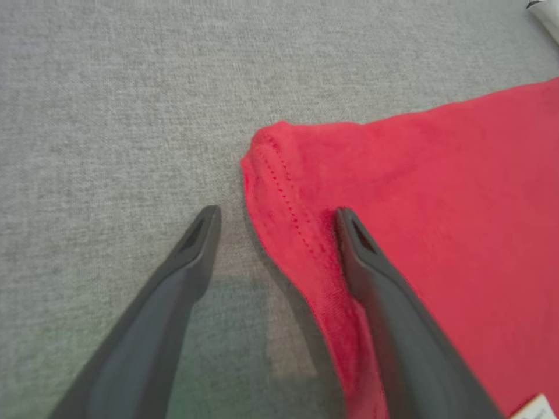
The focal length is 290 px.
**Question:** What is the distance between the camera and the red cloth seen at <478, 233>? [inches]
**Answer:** 4.9 inches.

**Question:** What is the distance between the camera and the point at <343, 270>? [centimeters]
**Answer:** 9.9 centimeters.

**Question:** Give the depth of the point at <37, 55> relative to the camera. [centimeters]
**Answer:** 9.6 centimeters.

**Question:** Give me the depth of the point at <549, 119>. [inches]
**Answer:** 6.5 inches.

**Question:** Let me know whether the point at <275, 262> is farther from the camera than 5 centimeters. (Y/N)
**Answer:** Y.

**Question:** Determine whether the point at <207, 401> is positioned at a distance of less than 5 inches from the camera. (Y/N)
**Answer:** Y.

